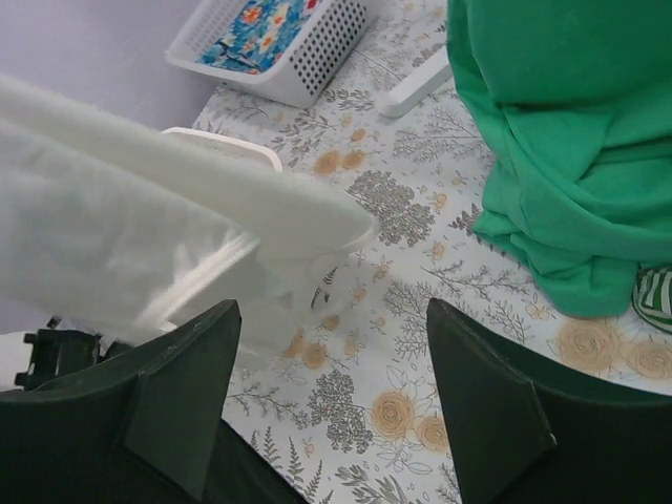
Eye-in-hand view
The point at [506, 318] is how far from the camera? Tell me briefly. Around 35.5 centimetres.
Which is the closer of the two, the point at [152, 373] or the point at [308, 107]? Tell me briefly. It looks like the point at [152, 373] is nearer.
How much distance lies between the point at [85, 374] and the point at [308, 107], point to point? Tell me briefly. Roughly 59.6 centimetres.
Which of these two is further from the camera: the point at [85, 374], the point at [608, 82]? Tell me briefly. The point at [608, 82], I'd say.
From the viewpoint of this shot, is the point at [438, 369] under 8 centimetres away? Yes or no? No
What's the range from the camera to the point at [387, 475]? Tell me briefly. Depth: 35.2 centimetres.
